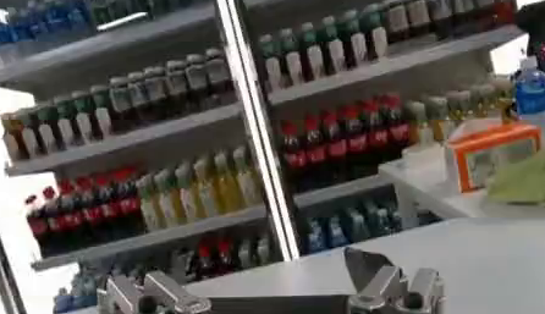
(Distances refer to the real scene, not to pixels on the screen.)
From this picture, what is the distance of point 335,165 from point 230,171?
362mm

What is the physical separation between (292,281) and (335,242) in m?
0.840

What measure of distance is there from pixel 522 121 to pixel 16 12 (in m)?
1.625

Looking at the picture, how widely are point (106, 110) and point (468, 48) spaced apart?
1244mm

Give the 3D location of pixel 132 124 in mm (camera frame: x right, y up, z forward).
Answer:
(-508, 118, 1451)

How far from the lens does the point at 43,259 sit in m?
1.422

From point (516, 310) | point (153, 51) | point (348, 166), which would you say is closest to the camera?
point (516, 310)

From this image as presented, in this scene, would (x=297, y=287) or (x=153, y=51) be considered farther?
(x=153, y=51)

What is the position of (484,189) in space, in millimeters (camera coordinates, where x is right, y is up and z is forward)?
(387, -61, 750)

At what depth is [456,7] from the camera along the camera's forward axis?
4.483 ft

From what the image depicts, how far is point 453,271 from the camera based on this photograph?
1.569 feet

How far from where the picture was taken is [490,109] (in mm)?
1349

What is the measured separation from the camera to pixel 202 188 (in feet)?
4.562

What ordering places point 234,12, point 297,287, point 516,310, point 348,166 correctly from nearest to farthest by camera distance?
point 516,310 → point 297,287 → point 234,12 → point 348,166

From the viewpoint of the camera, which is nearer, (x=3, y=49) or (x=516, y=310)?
(x=516, y=310)

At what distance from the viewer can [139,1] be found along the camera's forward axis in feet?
4.681

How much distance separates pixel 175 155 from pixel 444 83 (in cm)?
115.8

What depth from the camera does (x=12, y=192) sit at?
82.48 inches

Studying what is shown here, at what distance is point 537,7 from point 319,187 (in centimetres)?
79.1

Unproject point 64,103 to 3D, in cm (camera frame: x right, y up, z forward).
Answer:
(-75.7, 19.4, 144.3)

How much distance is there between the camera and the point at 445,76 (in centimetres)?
169.3

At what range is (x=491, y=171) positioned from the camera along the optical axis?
2.466ft

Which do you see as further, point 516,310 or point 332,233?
point 332,233
